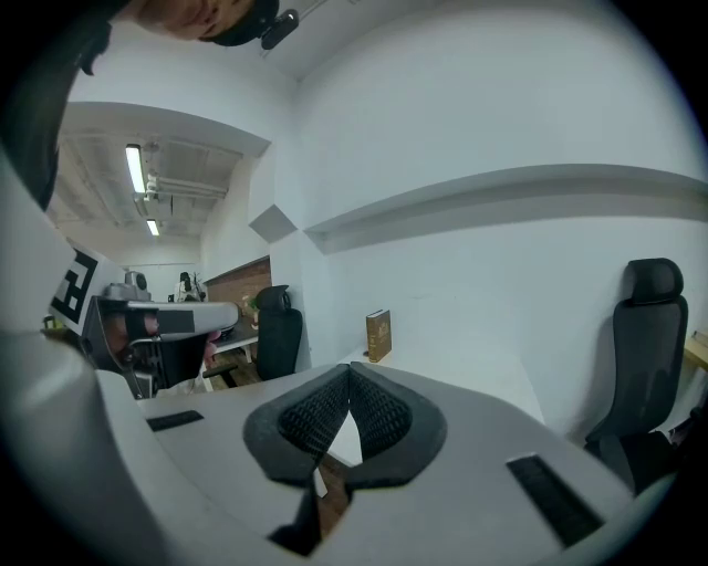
Input: Find the brown book and give the pixel. If something is missing from the image, reply "skip".
Output: (379, 334)
